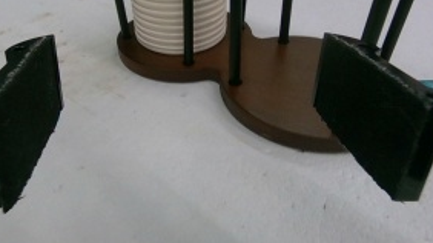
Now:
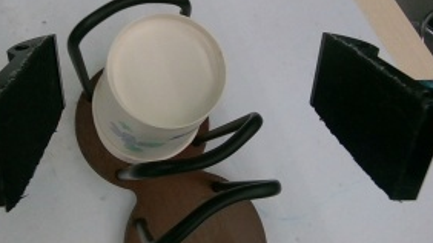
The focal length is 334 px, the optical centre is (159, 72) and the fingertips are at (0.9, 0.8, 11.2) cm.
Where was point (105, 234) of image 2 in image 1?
[205, 115]
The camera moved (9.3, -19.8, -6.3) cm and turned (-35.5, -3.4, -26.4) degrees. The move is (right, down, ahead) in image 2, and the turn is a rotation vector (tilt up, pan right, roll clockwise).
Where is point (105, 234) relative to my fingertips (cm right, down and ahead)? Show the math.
Same point in image 1: (205, 115)
Lens distortion: small
With the camera's turn undone = (205, 115) rotated by (35.5, 3.4, 26.4) degrees = (256, -74)
Shift in y = -74 - 234 = -308 px
Pixels from centre = -74 - 72 = -146 px
Depth = (focal length · move down - pixels from centre · move ahead) / shift = (334 · (-19.8) - (-146) · (-6.3)) / (-308) = (-6613.2 - 919.8) / (-308) = -7533 / (-308) = 24.5 cm
Right of the camera = (x - centre x) · depth / focal length = (105 - 159) · 24.5 / 334 = -4.0 cm
Down from the camera = (y - centre y) · depth / focal length = (234 - 72) · 24.5 / 334 = 11.9 cm
Offset = (right, down, depth) - fingertips = (-4.0, 11.9, 24.5) - (0.9, 0.8, 11.2) = (-4.9, 11.1, 13.3) cm
Between the fingers? no
